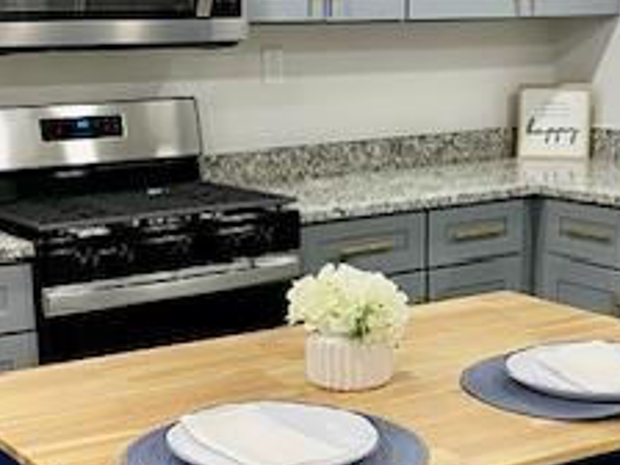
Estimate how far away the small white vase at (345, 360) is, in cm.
192.1
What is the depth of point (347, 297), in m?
1.875
